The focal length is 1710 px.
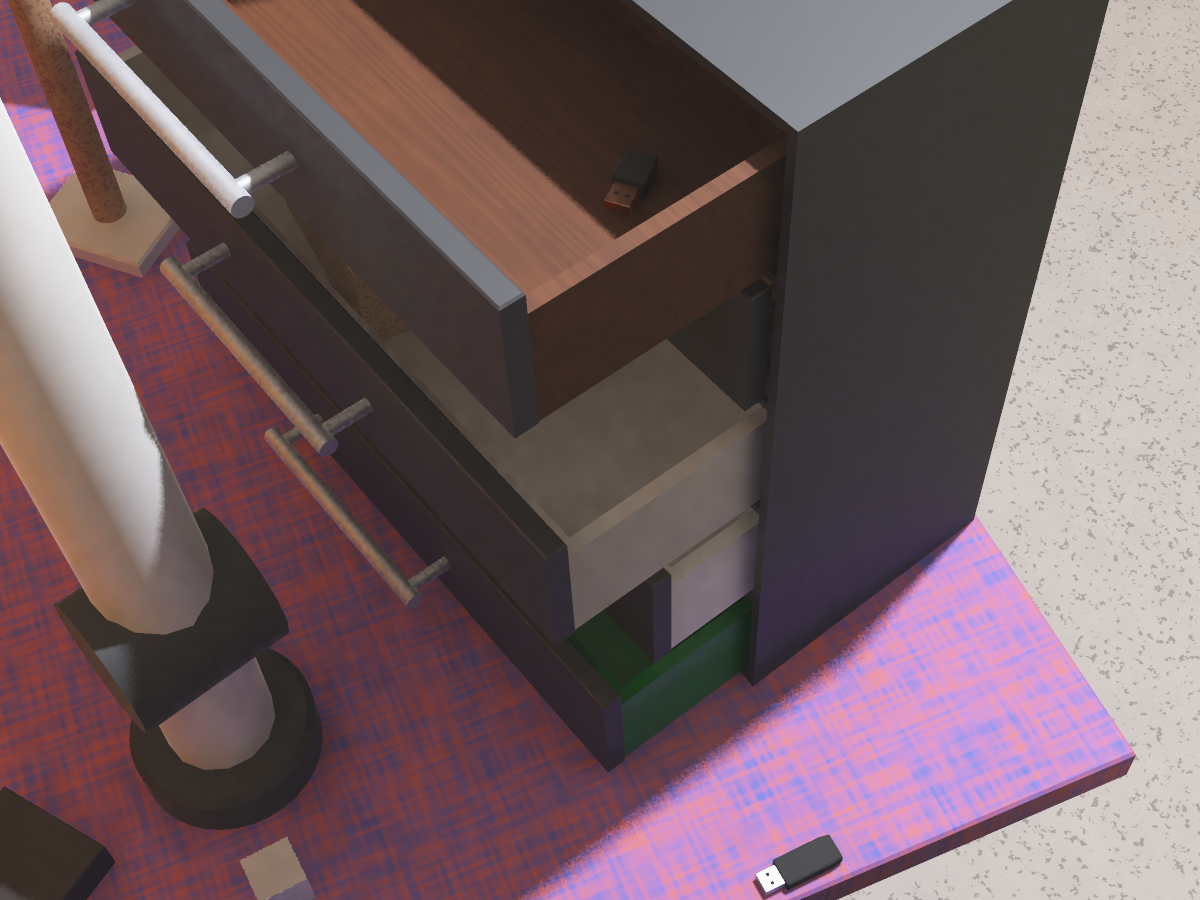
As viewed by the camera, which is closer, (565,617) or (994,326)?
(565,617)

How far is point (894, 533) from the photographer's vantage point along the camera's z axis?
983 mm

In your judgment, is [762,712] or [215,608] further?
[762,712]

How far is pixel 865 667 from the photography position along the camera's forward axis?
39.41 inches

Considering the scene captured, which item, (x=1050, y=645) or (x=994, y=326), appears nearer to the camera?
(x=994, y=326)

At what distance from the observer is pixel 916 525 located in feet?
3.27

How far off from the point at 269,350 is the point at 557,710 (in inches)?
11.72

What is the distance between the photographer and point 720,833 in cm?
94.4

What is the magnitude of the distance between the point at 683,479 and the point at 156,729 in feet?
1.18

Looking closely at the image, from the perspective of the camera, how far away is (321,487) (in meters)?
1.03

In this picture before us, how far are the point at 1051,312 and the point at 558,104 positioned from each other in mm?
1598

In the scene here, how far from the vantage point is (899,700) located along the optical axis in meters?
0.99

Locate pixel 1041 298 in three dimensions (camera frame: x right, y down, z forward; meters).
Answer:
(0.585, -0.201, 2.264)

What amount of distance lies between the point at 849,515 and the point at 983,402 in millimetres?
100

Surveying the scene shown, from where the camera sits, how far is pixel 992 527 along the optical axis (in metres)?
2.06

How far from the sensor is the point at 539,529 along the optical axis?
0.76m

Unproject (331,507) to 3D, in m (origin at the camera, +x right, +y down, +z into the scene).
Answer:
(-0.160, 0.034, 1.018)

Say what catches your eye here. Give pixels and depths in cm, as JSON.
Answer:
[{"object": "plug", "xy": [800, 865], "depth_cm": 92.2}]
